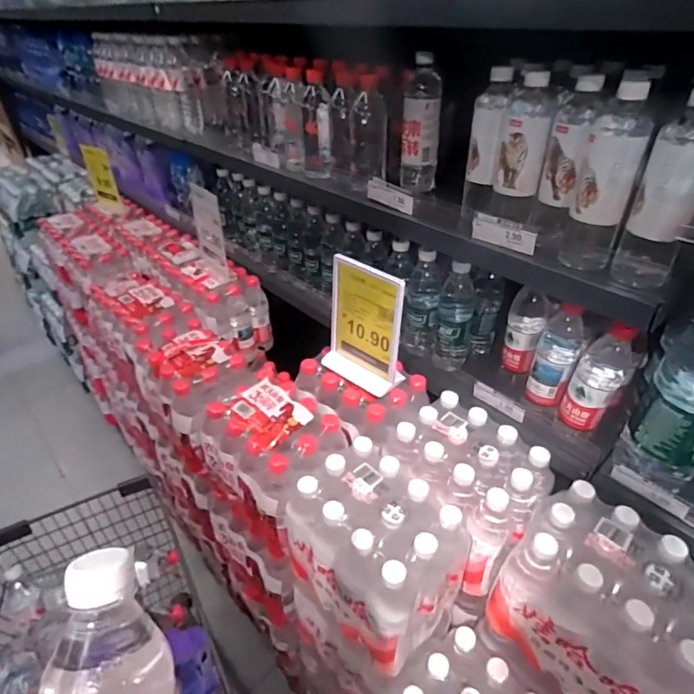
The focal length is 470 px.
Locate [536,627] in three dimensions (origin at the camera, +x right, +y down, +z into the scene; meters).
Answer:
(0.268, 0.396, 0.659)

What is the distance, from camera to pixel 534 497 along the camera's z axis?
0.733 m

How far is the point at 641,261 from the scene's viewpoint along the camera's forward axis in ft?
1.940

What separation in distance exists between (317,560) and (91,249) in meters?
1.286

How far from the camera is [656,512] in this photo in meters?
0.648

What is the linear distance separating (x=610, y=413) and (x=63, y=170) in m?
2.382

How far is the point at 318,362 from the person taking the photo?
3.095 feet

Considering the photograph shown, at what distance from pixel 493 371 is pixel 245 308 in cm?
67.9

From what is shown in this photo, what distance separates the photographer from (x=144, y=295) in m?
1.214

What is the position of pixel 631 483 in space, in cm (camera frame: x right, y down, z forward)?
(41.5, 19.9, 68.1)

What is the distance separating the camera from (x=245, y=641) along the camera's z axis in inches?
56.69

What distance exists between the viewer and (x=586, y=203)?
0.564m

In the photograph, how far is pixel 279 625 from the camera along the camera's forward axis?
1.017 m

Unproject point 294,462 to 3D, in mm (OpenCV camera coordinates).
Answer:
(-87, 191, 769)

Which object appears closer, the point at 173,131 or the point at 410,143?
the point at 410,143

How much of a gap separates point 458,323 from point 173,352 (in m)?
0.588

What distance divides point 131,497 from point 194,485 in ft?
0.805

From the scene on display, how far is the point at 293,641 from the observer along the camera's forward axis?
1035 millimetres

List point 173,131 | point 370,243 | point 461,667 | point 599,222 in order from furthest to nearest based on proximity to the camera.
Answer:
1. point 173,131
2. point 370,243
3. point 461,667
4. point 599,222

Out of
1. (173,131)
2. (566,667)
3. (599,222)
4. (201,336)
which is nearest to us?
(599,222)

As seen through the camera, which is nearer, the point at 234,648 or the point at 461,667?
the point at 461,667

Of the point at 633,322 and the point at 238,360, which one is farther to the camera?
the point at 238,360

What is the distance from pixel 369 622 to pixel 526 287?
0.584m
